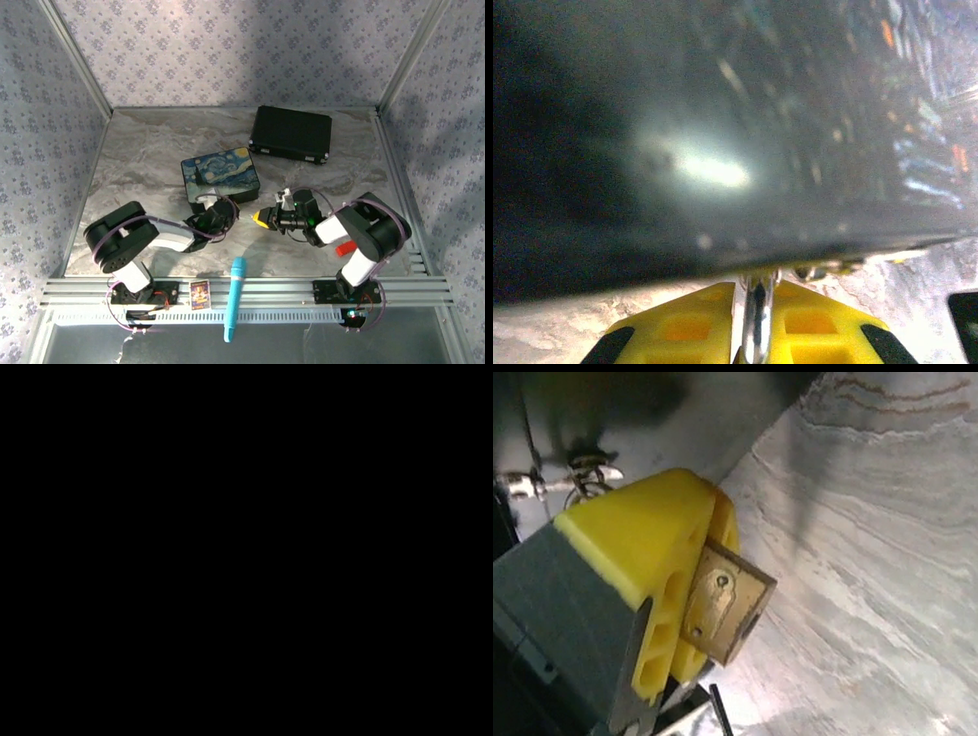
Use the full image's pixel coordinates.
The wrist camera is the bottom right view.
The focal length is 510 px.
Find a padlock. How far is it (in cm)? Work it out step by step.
Position in the image: (729, 602)
Edges: (692, 644), (743, 559)
Apparent size = sqrt((743 - 692)^2 + (644 - 559)^2) = 99 px
True size ≈ 2.9 cm
Distance = focal length * true size / apparent size = 510 * 2.9 / 99 = 14.9 cm
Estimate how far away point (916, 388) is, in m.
0.096
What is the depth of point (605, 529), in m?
0.130
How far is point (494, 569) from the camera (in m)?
0.142
